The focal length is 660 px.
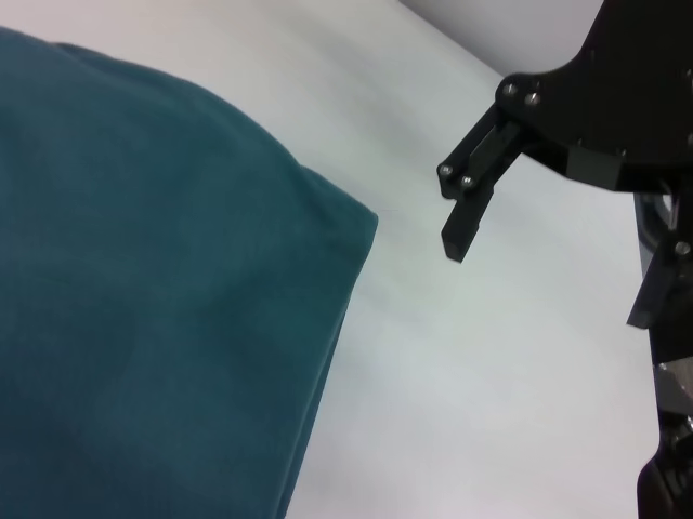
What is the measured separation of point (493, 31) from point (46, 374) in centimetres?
59.8

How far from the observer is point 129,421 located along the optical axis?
21.6cm

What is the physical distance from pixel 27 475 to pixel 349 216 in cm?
19.8

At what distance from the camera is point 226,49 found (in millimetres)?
470

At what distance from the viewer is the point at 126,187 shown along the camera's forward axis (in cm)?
27.7

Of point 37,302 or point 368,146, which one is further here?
point 368,146

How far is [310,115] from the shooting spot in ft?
1.54

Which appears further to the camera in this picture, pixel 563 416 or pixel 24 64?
pixel 563 416

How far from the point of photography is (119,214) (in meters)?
0.27

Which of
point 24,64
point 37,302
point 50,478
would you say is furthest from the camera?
point 24,64

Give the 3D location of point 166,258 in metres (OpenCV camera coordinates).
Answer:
(-0.069, -0.002, 0.263)

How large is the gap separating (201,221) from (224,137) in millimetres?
53

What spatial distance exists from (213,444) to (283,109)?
11.20 inches

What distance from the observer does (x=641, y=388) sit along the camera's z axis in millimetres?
455

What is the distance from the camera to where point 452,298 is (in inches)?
16.31

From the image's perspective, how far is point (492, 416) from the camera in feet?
1.20

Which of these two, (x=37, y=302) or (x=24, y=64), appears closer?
(x=37, y=302)

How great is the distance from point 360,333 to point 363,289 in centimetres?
3.4

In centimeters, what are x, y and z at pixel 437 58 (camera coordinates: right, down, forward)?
(9.6, -19.9, 64.3)

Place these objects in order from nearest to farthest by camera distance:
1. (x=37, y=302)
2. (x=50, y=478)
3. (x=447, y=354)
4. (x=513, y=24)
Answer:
(x=50, y=478), (x=37, y=302), (x=447, y=354), (x=513, y=24)

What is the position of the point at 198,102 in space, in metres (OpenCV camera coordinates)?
(-0.068, -0.079, 0.323)

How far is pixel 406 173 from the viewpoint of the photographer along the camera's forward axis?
1.584ft

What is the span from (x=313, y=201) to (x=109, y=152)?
0.10m
